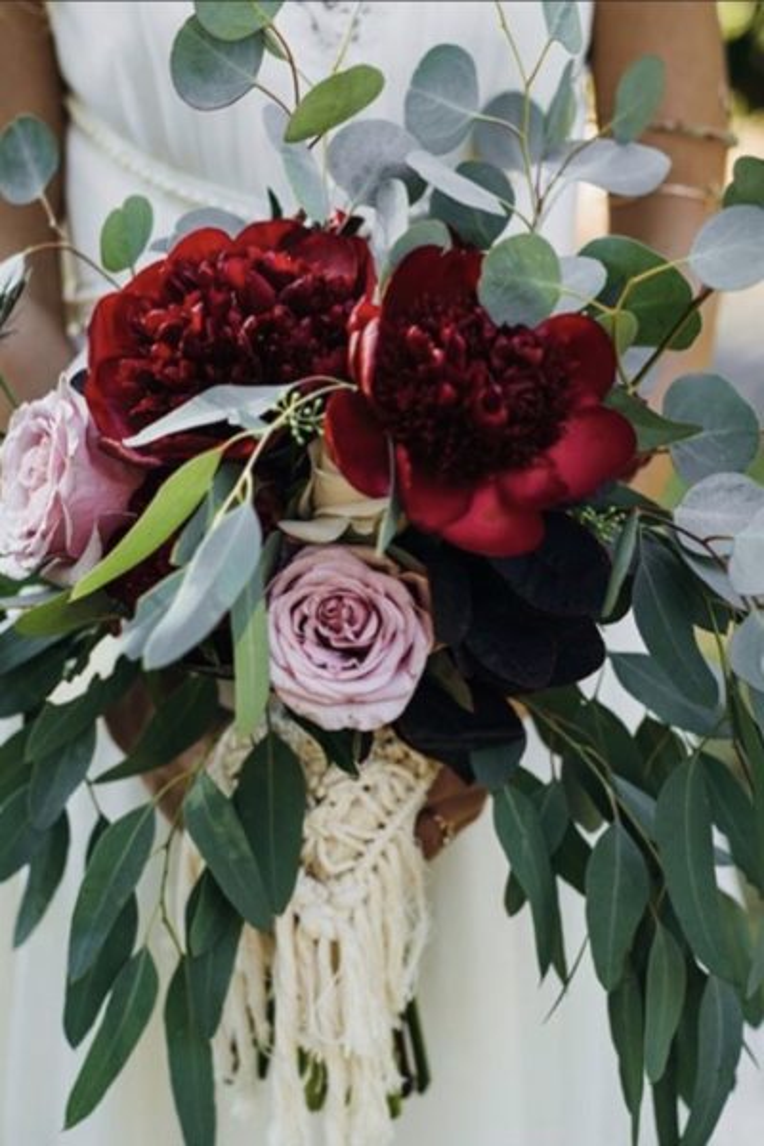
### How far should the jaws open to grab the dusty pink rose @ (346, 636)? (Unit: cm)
6.7 cm

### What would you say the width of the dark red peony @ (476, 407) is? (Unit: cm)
10.0 cm

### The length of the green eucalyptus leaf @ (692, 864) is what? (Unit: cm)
7.9 cm

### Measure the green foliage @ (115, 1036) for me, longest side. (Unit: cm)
7.7 cm

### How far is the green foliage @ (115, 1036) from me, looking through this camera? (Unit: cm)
102.0 cm

